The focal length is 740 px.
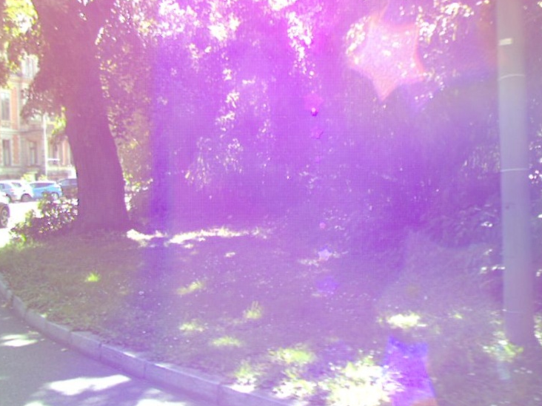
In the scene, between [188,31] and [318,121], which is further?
[188,31]

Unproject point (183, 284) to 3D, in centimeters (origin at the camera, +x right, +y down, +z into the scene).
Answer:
(-107, 97, 918)

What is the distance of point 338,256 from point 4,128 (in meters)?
62.5

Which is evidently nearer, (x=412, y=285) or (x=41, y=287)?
(x=412, y=285)

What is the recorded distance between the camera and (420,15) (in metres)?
7.47

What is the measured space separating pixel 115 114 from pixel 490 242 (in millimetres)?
8304

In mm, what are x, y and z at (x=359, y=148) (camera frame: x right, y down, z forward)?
(1570, -947, 12973)

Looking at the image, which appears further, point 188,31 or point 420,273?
point 188,31

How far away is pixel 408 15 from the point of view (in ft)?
25.9

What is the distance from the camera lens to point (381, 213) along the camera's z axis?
10806 millimetres

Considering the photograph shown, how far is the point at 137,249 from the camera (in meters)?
12.9

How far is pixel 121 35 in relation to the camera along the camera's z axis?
14620 millimetres

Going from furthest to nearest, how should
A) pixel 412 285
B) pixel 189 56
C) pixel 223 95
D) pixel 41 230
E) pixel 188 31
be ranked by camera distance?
pixel 188 31 → pixel 223 95 → pixel 189 56 → pixel 41 230 → pixel 412 285

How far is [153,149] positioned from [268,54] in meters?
7.89

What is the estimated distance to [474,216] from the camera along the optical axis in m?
8.50

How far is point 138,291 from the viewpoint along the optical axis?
8593mm

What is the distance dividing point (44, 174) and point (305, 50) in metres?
54.3

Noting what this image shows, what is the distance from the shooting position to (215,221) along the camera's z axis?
17649 millimetres

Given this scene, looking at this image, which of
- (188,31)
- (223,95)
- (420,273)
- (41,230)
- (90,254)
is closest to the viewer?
(420,273)

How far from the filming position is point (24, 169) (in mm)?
69782

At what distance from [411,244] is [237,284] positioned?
230 centimetres

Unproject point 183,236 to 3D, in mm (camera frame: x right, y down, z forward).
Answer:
(-1682, 626, 14599)

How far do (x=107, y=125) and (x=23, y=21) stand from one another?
11.6 feet
